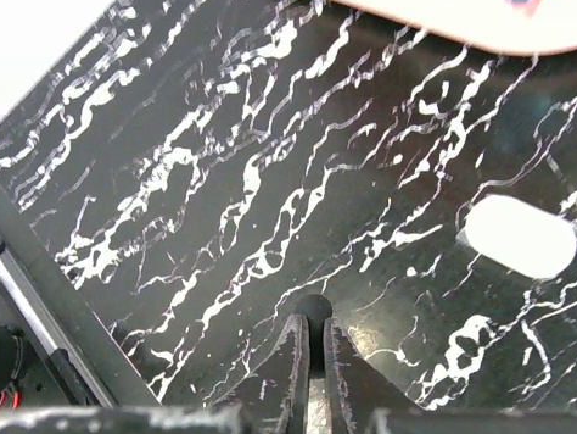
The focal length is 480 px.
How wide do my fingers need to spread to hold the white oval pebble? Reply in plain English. Maybe 4.5 cm.
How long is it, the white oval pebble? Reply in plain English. Roughly 6.9 cm at its longest.
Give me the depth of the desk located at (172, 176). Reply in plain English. The desk sits about 42.6 cm away.
